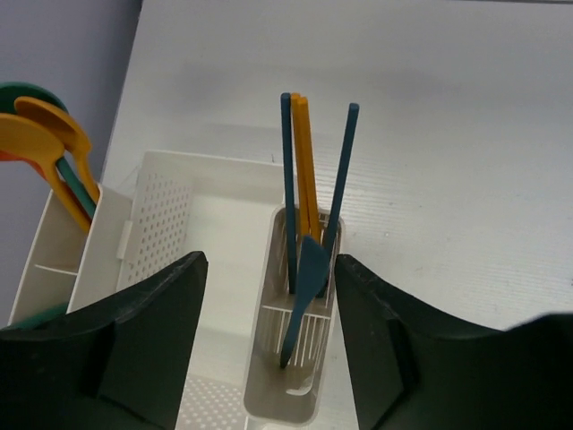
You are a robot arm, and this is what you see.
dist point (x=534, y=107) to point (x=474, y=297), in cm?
Approximately 18.4 centimetres.
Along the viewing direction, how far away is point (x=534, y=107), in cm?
Approximately 31.9 centimetres.
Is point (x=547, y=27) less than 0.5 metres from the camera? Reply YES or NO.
YES.
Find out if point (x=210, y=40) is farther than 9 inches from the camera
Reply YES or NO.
YES.
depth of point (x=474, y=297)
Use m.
Approximately 0.309 metres.
